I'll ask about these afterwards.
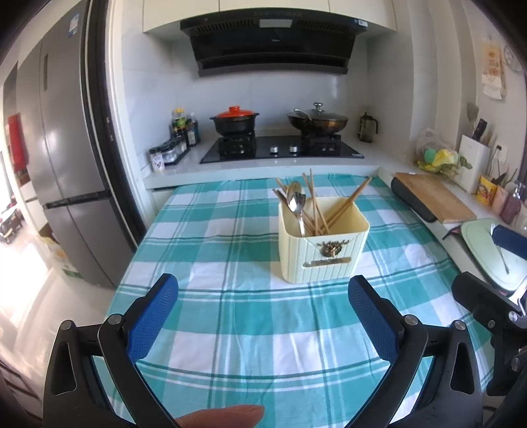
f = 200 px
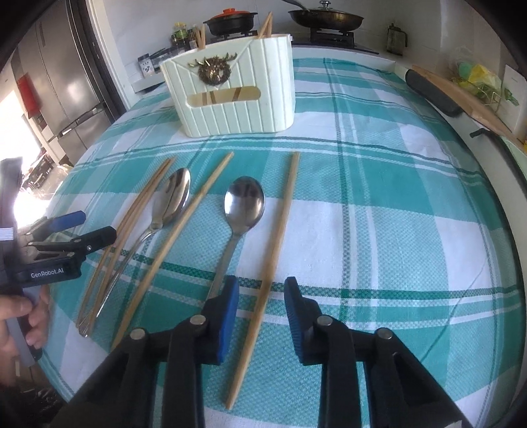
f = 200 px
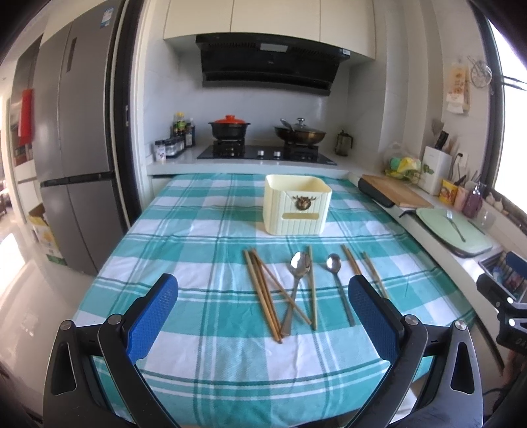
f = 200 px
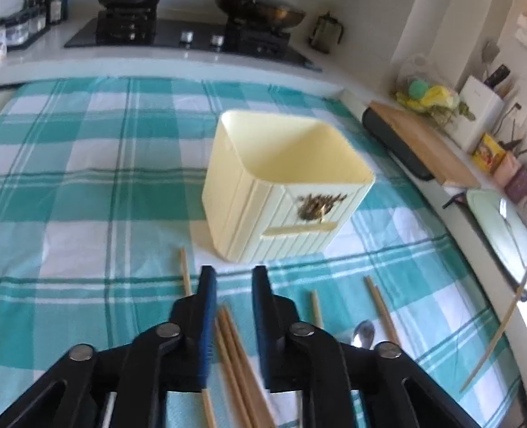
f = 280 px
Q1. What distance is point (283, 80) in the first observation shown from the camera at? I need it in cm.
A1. 102.9

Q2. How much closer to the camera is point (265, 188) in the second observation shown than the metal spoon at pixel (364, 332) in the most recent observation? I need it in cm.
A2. 9.8

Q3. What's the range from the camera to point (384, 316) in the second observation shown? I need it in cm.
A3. 10.9

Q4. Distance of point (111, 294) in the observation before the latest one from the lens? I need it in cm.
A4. 29.4

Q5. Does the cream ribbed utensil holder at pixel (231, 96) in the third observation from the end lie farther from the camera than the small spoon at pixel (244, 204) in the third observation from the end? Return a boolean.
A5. True

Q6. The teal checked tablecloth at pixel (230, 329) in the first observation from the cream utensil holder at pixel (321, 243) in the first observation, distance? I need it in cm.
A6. 21.8

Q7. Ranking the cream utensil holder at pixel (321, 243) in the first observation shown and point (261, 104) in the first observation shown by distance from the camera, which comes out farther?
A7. point (261, 104) in the first observation shown

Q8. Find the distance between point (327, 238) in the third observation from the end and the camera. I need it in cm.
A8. 14.9

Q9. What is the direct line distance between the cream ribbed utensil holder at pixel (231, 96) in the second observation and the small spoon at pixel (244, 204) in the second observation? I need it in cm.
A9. 14.4

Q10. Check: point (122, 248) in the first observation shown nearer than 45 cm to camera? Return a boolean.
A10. False

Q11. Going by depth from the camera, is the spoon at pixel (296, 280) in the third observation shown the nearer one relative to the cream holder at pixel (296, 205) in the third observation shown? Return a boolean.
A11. True

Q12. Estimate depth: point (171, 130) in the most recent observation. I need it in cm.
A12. 45.6

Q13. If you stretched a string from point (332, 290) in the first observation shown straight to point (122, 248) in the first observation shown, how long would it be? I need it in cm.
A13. 104.8

